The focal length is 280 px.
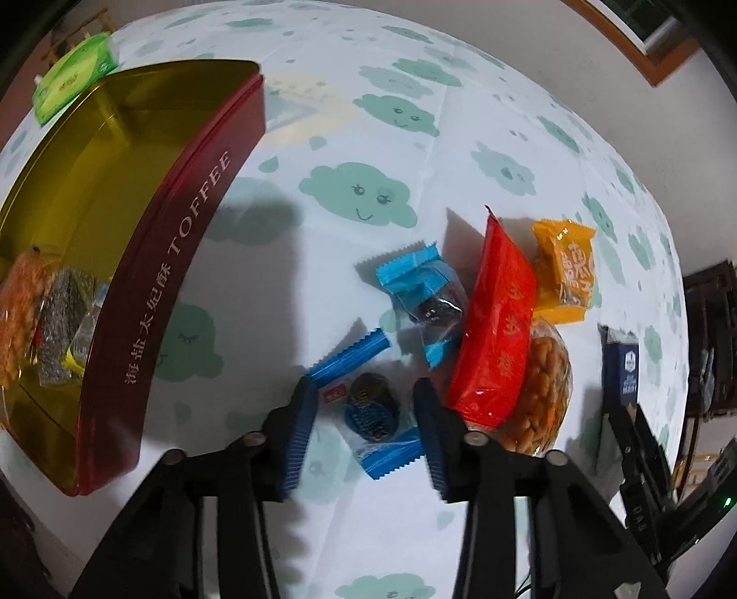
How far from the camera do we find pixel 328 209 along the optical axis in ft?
0.484

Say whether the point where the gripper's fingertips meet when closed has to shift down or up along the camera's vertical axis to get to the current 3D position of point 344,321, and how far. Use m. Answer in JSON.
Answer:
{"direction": "up", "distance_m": 0.031}

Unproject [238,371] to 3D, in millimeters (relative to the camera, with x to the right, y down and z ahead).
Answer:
(-61, 27, 122)

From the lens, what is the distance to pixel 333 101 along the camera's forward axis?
168 millimetres

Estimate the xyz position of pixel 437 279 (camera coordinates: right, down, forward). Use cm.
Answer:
(3.2, -1.5, 12.6)

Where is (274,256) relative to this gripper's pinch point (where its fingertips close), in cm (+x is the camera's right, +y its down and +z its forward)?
(-4.7, -6.3, 0.6)

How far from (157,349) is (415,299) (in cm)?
12.8

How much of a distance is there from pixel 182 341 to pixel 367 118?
186 millimetres

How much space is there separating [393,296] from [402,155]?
0.100m

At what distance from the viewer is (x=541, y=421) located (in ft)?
0.390

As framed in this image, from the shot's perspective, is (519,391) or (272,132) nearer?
(519,391)

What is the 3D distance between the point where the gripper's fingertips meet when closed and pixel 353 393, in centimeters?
1.4

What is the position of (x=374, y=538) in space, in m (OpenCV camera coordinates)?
(0.004, 0.120, 0.116)

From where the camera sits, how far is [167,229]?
94 millimetres

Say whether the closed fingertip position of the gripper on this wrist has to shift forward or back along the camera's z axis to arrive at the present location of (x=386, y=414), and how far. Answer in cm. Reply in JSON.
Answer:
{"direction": "back", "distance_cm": 1.9}

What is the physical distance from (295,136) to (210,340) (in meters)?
0.135

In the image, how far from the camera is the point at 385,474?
12.5cm

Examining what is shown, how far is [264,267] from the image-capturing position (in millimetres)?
134

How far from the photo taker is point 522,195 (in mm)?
187

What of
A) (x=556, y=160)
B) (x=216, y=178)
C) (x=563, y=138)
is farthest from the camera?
(x=563, y=138)

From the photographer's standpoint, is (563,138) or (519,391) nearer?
(519,391)

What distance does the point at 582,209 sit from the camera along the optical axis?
0.687ft

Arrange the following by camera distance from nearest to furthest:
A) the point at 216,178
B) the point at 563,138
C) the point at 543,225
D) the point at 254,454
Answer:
the point at 254,454 < the point at 216,178 < the point at 543,225 < the point at 563,138

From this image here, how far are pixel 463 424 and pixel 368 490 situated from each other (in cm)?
7.1

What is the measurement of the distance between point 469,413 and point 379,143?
169 millimetres

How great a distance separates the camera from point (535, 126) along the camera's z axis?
22.6cm

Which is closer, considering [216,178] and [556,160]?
[216,178]
